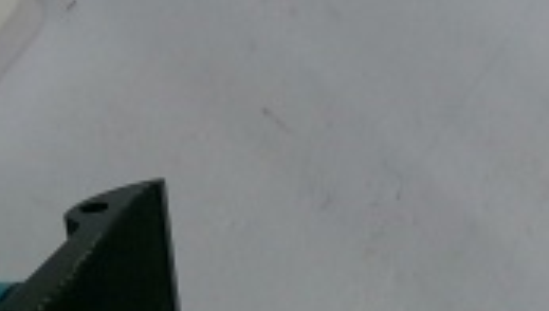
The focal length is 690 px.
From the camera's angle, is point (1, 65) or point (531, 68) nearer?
point (1, 65)

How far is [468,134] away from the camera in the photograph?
0.946 ft

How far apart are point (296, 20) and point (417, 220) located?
0.10 m

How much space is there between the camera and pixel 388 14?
288 mm

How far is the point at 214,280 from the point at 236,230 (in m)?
0.02

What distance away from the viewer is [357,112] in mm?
286

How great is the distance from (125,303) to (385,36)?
0.725ft

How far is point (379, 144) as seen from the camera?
0.938 ft

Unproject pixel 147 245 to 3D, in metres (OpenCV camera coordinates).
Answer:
(-0.017, 0.012, 0.095)

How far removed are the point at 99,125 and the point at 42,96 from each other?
2.3 centimetres

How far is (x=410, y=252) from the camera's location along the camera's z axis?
285 mm

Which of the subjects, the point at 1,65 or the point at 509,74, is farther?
the point at 509,74

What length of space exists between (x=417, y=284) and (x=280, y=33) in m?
0.12

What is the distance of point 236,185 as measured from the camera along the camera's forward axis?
28.2 cm

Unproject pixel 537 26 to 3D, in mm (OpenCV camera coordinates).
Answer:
(116, -57, 293)

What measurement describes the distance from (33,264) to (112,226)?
0.676 ft

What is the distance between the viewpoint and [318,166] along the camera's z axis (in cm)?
28.4

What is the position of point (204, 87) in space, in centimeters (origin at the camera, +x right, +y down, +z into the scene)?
(-2.7, -2.7, 28.2)

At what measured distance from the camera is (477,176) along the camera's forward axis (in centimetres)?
28.8

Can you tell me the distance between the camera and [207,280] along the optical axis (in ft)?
0.92
